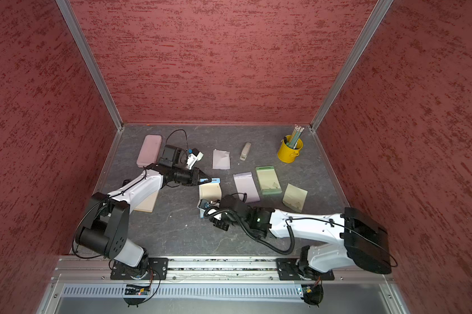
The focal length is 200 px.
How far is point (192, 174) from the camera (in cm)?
75.7
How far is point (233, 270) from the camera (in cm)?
76.8
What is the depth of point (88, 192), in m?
0.967
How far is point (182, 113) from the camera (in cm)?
120.9
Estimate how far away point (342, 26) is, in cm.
83.7
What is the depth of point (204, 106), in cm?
115.6
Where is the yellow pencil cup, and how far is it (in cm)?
(286, 154), 101.8 cm
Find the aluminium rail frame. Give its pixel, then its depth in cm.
(189, 285), 73.1 cm
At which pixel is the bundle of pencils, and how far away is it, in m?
(297, 130), 0.979 m
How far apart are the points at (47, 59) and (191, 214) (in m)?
0.797
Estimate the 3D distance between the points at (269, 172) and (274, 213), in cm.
45.4
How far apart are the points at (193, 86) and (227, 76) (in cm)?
18.4
